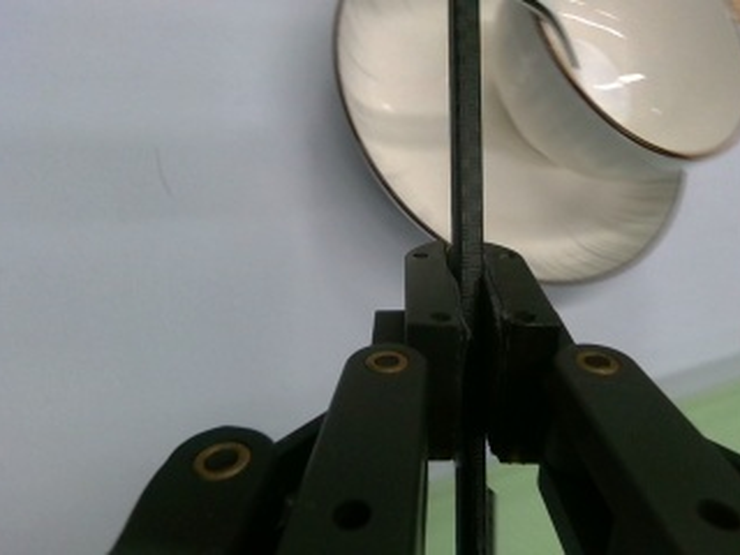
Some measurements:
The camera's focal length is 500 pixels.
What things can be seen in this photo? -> A black gripper, a long thin black object, a white cup and a plate with dark rims, part of a metal utensil, a pale surface and a green area are in view.
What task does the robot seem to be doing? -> It seems to be moving a thin black stick-like object over or near some dishes, perhaps to stir something or to put it down.
In terms of depth, which comes first from the camera: the spot at [465, 139] or the spot at [274, 299]? -> the spot at [465, 139]
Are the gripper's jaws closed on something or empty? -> The jaws are closed on a long, thin black object.
